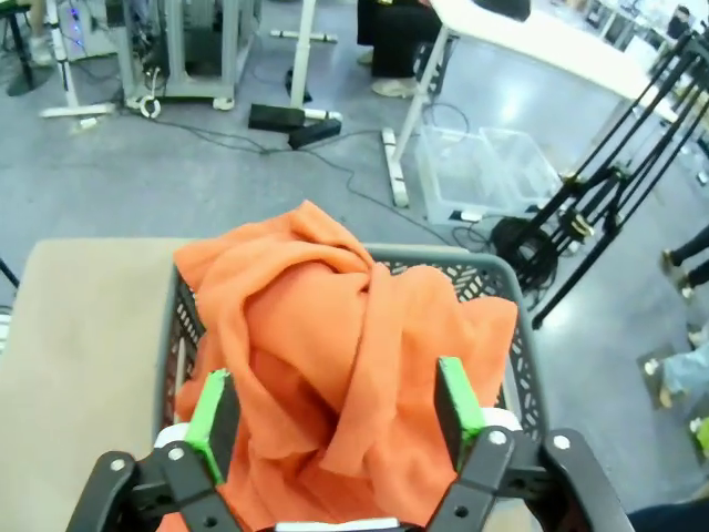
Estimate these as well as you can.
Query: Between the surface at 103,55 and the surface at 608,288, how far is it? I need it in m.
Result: 3.36 m
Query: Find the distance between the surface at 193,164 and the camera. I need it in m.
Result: 1.67 m
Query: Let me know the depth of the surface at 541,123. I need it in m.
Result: 2.50 m
